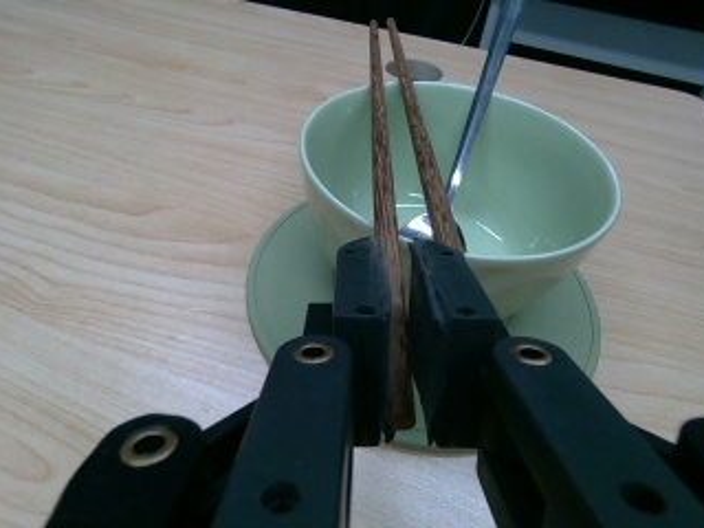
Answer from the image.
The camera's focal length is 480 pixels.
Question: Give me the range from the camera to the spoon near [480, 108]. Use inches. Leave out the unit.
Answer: 8.6

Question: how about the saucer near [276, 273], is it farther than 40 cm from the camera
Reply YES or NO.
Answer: NO

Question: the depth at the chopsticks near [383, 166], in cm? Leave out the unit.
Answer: 16.0

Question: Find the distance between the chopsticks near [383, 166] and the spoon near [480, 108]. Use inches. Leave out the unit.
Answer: 3.4

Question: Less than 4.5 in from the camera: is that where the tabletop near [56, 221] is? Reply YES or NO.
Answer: NO

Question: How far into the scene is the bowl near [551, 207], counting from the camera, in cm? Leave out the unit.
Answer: 21.0

